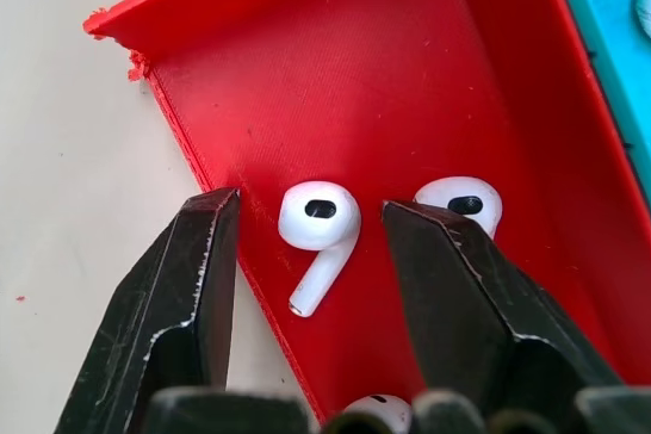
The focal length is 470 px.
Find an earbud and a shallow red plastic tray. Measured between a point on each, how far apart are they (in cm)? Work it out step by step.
Earbud: pixel (320, 217), depth ≈ 10.1 cm
Shallow red plastic tray: pixel (378, 44), depth ≈ 10.7 cm
Offset across the image ≈ 4.1 cm
Depth offset = 10.7 - 10.1 = 0.6 cm
Total distance = √(offset across the image² + depth offset²) = √(4.1² + 0.6²) = 4.1 cm
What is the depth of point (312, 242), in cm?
10.1
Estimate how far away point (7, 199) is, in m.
0.114
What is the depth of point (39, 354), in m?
0.118
